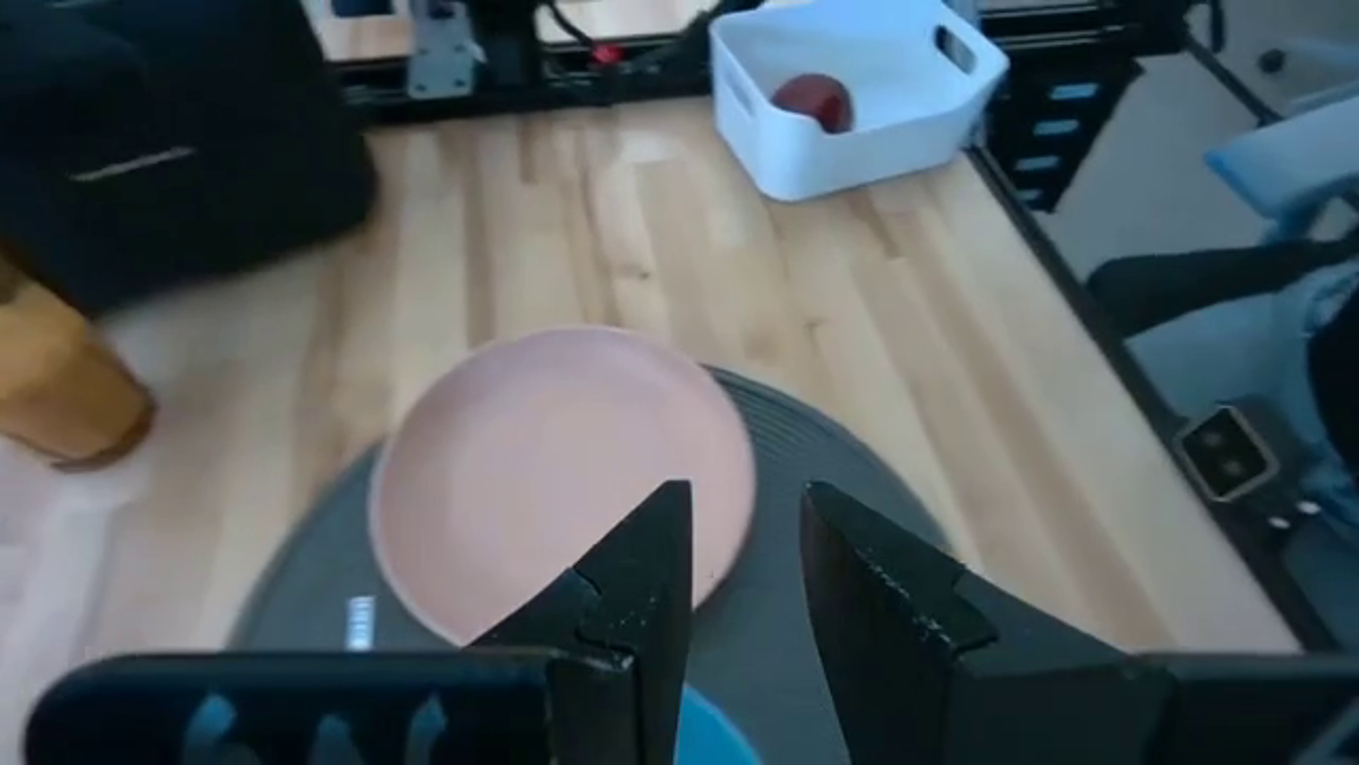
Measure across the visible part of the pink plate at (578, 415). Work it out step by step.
Actual span: about 19.8 cm
Edges: (371, 511), (749, 445)
Span in the image = sqrt((749 - 371)^2 + (511 - 445)^2) = 384 px
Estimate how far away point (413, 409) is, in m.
0.38
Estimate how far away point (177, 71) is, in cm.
36.4
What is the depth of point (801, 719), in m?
0.32
